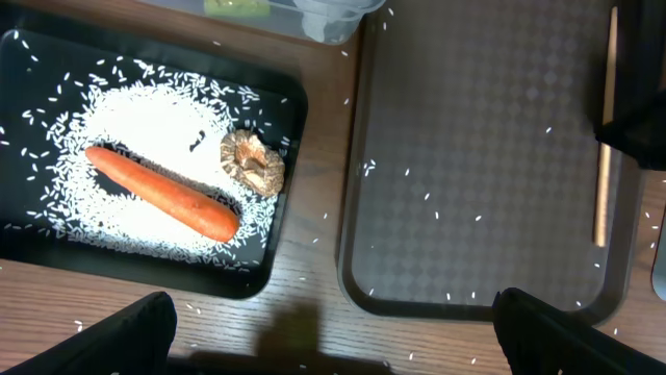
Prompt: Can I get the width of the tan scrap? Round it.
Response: 4cm

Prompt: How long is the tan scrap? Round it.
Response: 7cm

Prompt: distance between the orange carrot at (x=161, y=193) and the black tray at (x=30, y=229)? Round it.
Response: 12cm

